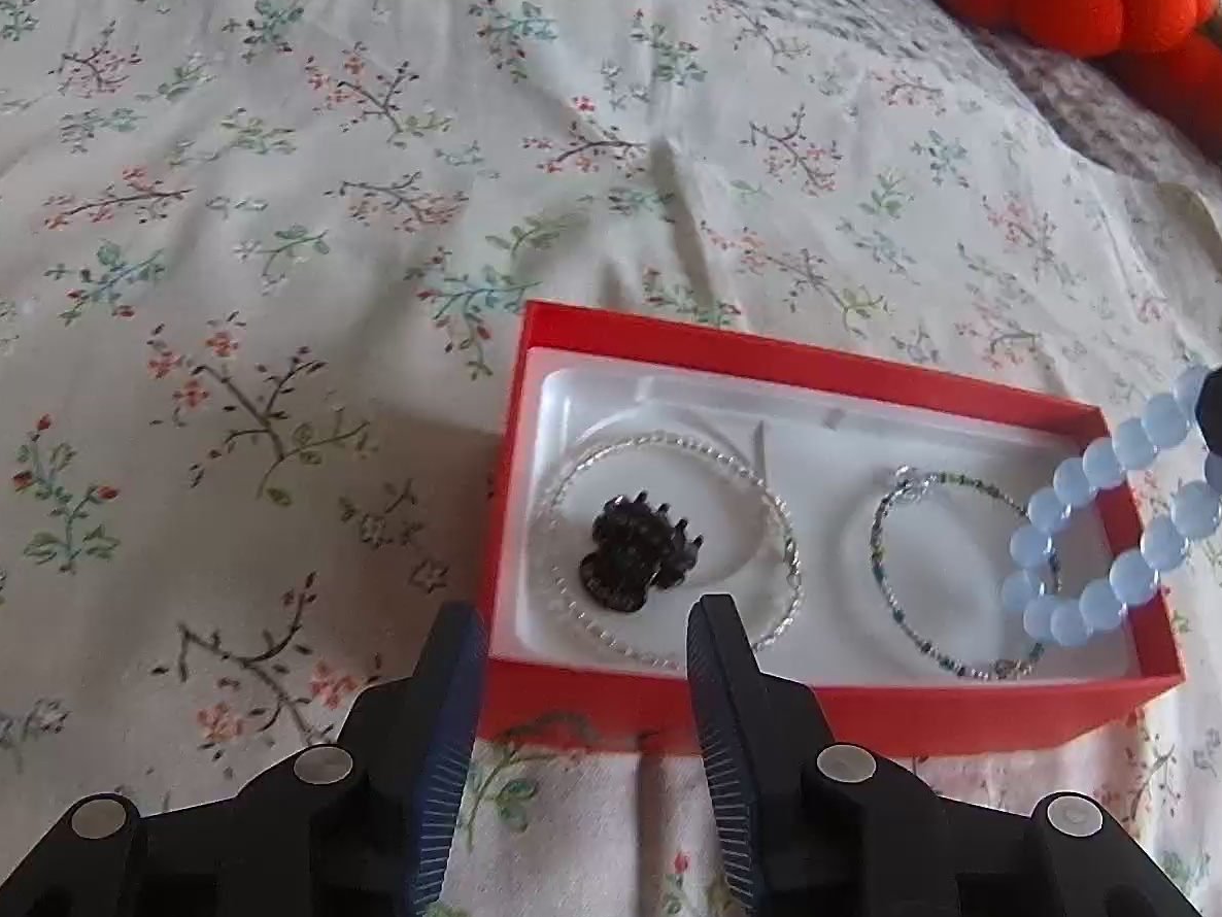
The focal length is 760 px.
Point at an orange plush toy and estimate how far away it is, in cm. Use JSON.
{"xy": [1127, 1], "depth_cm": 55.0}
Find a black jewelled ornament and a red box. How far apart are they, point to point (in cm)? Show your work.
Black jewelled ornament: pixel (641, 549), depth ≈ 15.7 cm
Red box: pixel (589, 708), depth ≈ 14.5 cm
Gap in the image plane ≈ 3.3 cm
Depth gap = 15.7 - 14.5 = 1.2 cm
Distance = √(gap in the image plane² + depth gap²) = √(3.3² + 1.2²) = 3.5 cm
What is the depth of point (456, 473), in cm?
21.4
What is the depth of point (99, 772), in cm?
13.4
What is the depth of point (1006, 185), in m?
0.407
